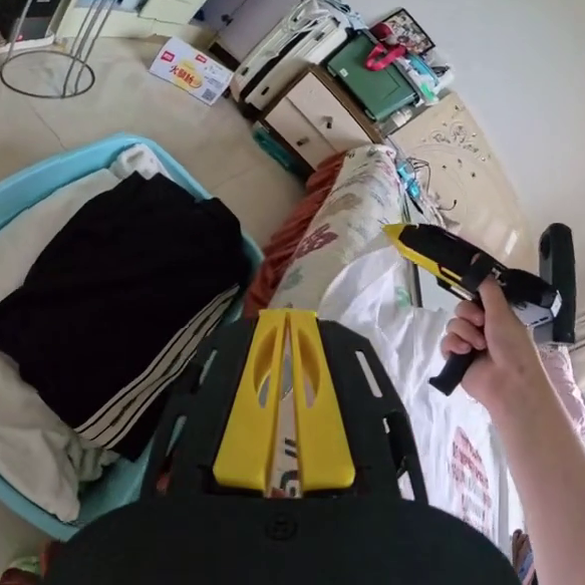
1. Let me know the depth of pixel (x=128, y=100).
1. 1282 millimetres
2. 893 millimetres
2
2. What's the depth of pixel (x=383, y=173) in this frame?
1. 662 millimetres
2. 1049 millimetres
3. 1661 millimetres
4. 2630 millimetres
2
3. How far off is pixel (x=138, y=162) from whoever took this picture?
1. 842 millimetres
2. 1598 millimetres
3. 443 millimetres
3
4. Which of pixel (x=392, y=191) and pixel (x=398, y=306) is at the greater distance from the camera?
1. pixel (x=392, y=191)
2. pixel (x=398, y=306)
1
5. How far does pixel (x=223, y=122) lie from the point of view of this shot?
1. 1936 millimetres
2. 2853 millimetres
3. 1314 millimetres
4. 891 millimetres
3
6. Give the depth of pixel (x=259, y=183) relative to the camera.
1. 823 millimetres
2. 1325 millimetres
2
